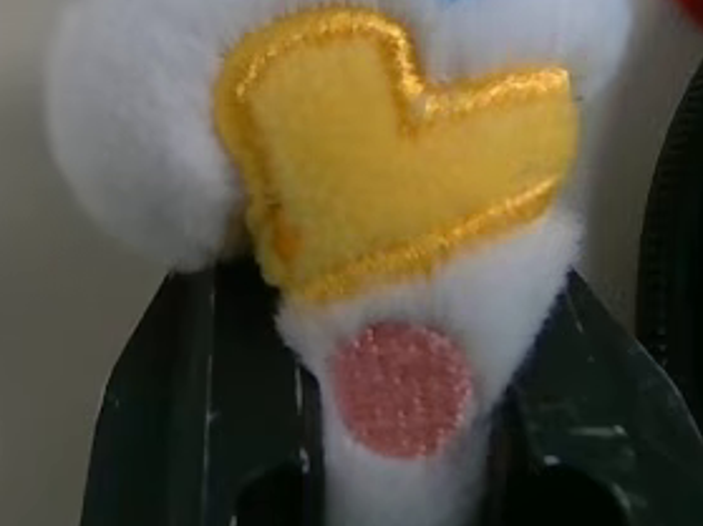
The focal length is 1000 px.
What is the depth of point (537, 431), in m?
0.06
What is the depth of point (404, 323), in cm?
6.4
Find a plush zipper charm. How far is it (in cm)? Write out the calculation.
Position in the image: (341, 49)
Opposite edges: (49, 77), (564, 276)
Apparent size = √((564 − 49)² + (276 − 77)²) = 552 px
Actual size ≈ 3.9 cm
Depth = focal length × actual size / apparent size = 1000 × 3.9 / 552 = 7.1 cm
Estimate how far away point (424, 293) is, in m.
0.06
